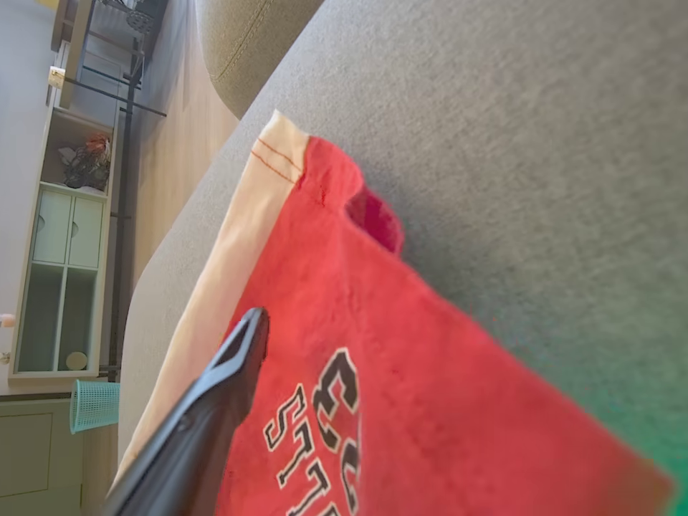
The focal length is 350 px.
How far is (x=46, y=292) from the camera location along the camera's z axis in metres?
1.660

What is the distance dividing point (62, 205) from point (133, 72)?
3.781 ft

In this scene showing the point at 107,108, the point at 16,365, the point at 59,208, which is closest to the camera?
the point at 16,365

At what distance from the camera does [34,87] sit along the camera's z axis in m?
2.195

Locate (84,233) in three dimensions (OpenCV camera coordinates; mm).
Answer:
(-1370, -132, 1813)

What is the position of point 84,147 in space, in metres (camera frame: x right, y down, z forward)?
(-1.602, -0.687, 2.157)

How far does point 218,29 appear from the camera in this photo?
1.270 feet

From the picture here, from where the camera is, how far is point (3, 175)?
1.917 m

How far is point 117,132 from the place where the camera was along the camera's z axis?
2.174 meters

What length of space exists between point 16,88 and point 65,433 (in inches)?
94.63

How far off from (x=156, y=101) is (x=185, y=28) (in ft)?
1.504

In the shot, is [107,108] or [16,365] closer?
[16,365]

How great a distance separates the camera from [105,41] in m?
2.489

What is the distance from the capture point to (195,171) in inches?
56.40

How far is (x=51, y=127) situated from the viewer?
79.12 inches

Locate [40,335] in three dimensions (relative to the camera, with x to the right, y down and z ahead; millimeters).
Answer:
(-1461, 367, 1596)

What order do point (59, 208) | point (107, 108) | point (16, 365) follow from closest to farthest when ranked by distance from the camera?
point (16, 365), point (59, 208), point (107, 108)

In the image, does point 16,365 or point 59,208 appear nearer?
point 16,365

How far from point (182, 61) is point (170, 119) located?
27.6cm

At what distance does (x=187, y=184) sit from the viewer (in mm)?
1482

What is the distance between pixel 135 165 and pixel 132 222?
420 mm

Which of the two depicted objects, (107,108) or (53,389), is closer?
(53,389)

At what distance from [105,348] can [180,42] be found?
1.638m
